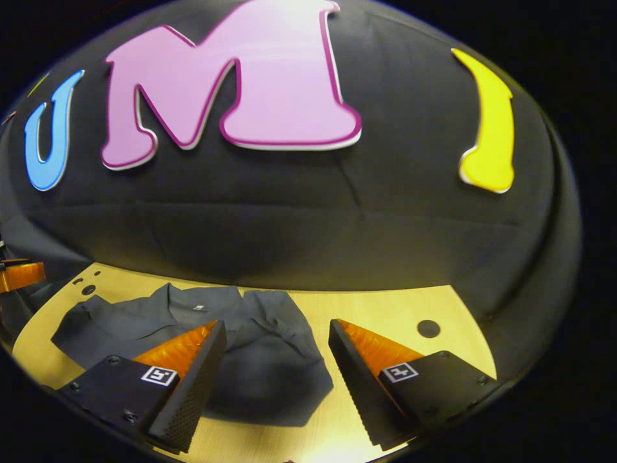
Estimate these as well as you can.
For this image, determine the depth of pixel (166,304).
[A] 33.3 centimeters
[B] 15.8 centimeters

A

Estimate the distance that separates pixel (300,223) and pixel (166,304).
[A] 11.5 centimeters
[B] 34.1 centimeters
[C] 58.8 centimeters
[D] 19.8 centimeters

B

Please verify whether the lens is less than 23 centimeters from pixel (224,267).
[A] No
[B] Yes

A

